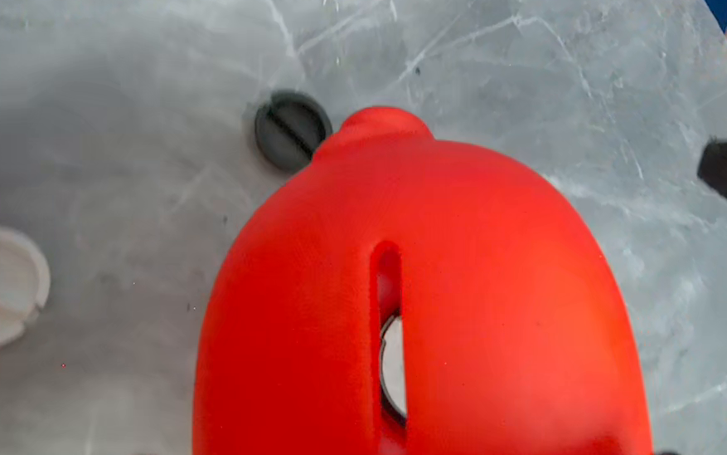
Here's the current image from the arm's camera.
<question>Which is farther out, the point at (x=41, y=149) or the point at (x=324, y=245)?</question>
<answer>point at (x=41, y=149)</answer>
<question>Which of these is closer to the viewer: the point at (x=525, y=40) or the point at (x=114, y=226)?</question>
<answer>point at (x=114, y=226)</answer>
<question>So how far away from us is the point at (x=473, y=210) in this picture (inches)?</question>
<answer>4.1</answer>
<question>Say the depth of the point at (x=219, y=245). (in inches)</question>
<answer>9.2</answer>
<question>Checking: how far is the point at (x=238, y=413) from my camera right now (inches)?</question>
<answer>3.9</answer>
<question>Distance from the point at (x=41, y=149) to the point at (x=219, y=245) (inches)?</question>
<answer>2.8</answer>
